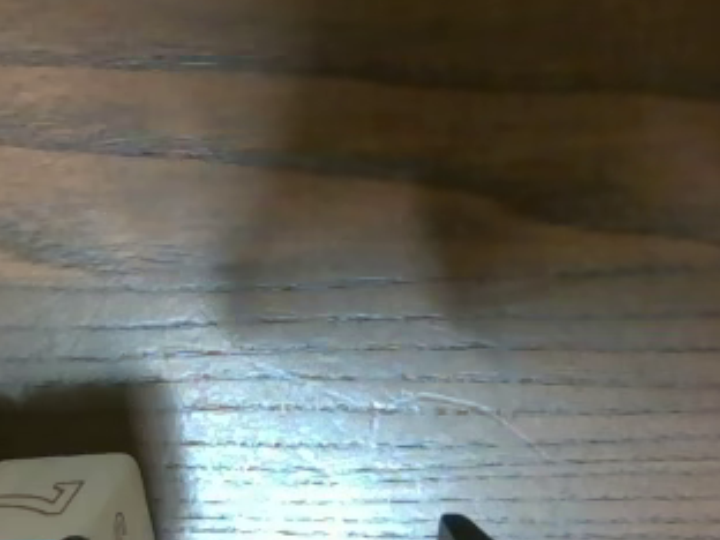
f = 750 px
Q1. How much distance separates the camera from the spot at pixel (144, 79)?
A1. 11.9 centimetres

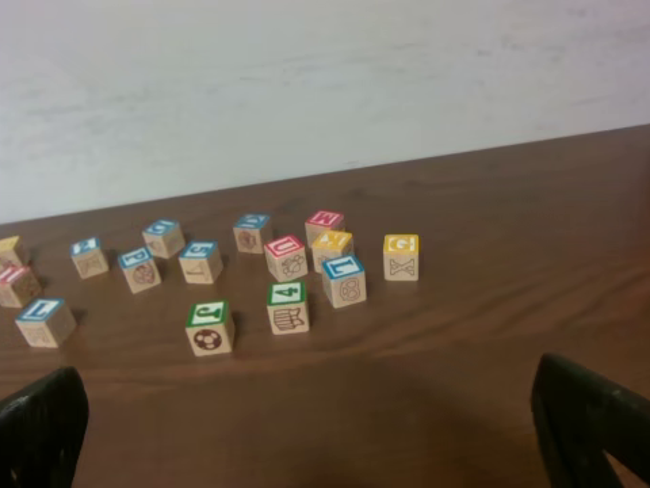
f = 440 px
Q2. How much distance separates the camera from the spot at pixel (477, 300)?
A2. 36.8 centimetres

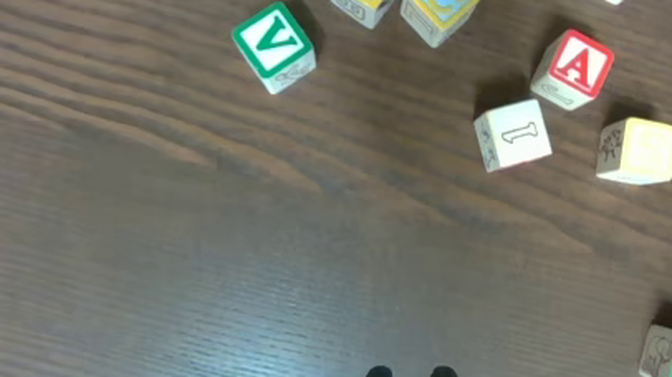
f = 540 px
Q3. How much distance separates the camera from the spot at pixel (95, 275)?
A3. 29.9 centimetres

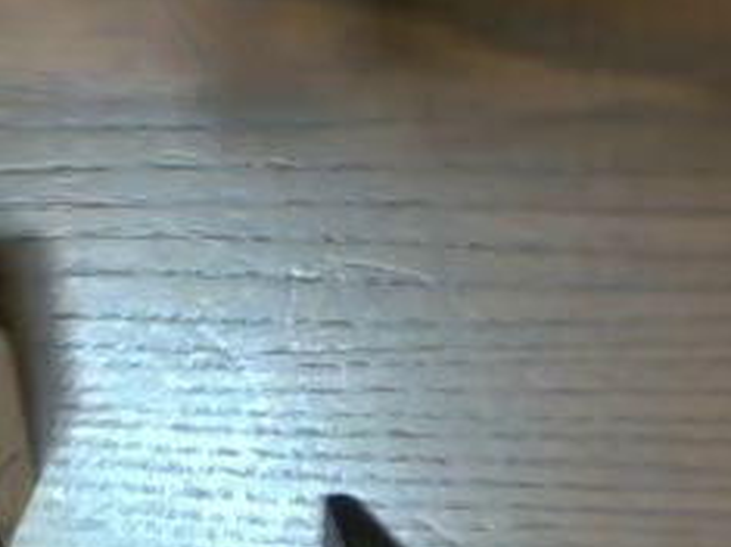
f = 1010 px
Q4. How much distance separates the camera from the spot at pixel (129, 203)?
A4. 14.0 centimetres

